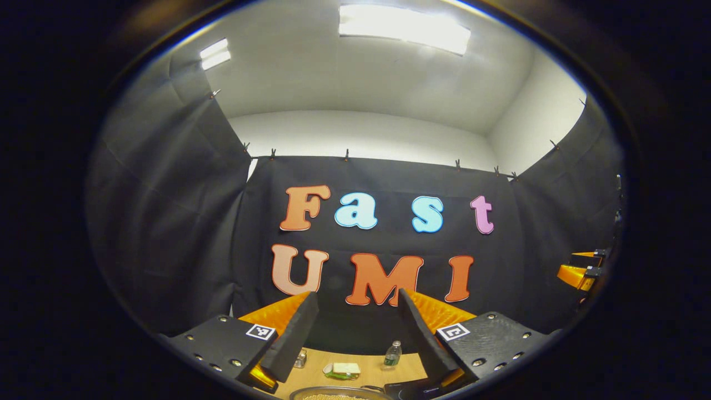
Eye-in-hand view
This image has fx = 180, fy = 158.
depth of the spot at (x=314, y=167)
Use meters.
Its depth is about 0.957 m.

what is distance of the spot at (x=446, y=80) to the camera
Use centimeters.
Estimated at 119.4 cm.

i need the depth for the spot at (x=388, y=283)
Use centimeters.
It's about 69.0 cm away.

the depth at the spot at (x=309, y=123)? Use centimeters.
It's roughly 175.0 cm from the lens.

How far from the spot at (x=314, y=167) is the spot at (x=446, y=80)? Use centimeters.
Roughly 168.4 cm in a straight line.

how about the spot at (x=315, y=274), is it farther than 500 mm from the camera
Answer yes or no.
Yes.

